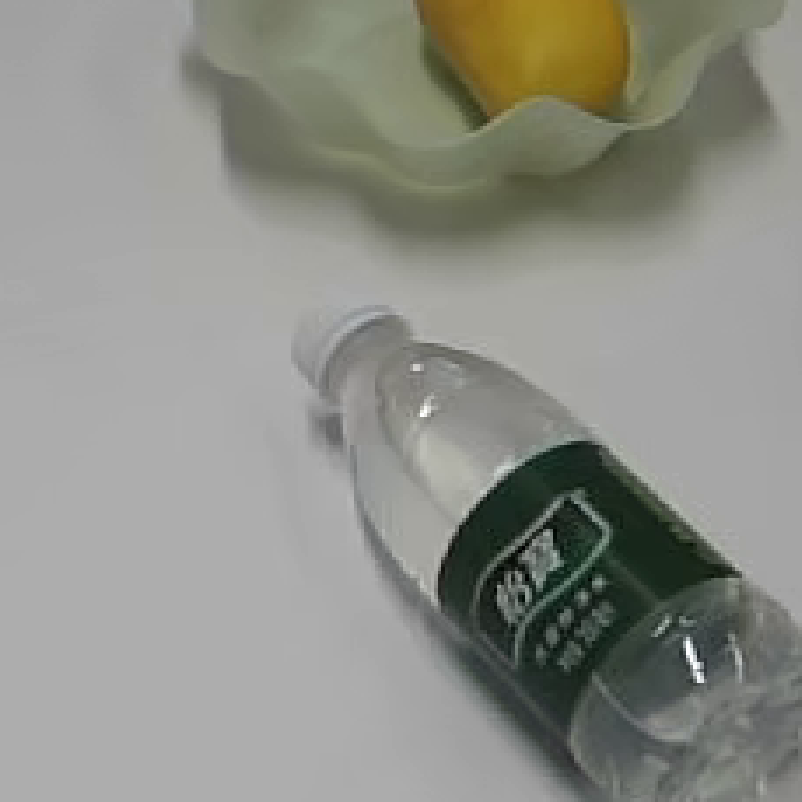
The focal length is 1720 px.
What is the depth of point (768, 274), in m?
0.55
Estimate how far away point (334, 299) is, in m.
0.54
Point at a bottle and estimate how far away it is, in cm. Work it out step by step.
Position in the image: (674, 681)
Endpoints: (457, 631), (623, 465)
Size in pixels = √((623 - 457)² + (631 - 465)²) = 235 px
True size ≈ 5.7 cm
Distance = focal length · true size / size in pixels = 1720 · 5.7 / 235 = 41.7 cm
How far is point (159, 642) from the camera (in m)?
0.45
